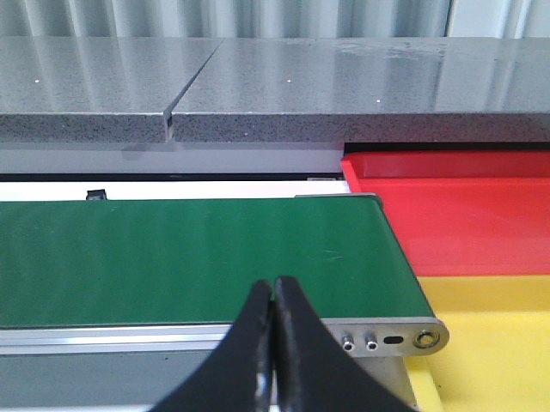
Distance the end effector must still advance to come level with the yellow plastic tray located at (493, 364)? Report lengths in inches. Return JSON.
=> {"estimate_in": 5.8}
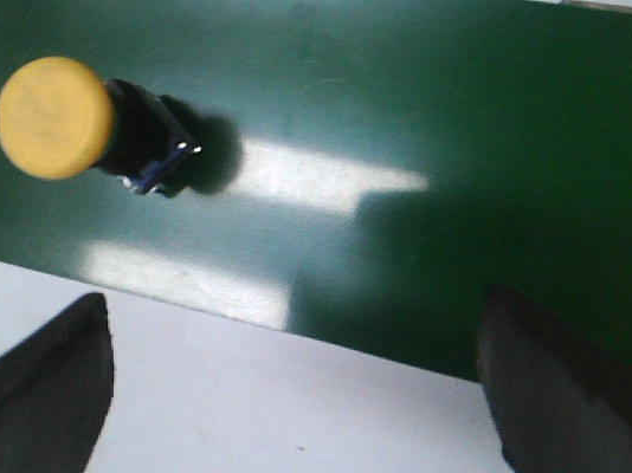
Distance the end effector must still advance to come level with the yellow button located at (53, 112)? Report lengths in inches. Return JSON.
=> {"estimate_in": 1.1}
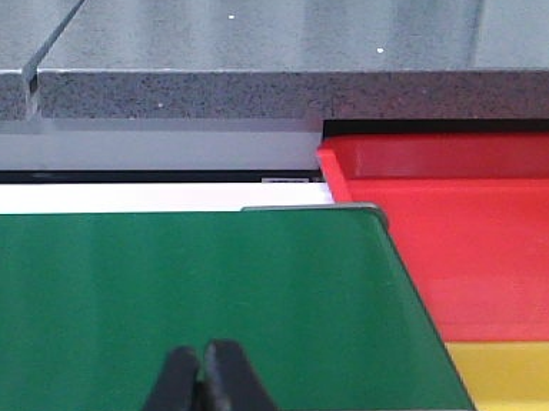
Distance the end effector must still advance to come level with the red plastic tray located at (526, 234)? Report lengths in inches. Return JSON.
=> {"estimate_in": 14.0}
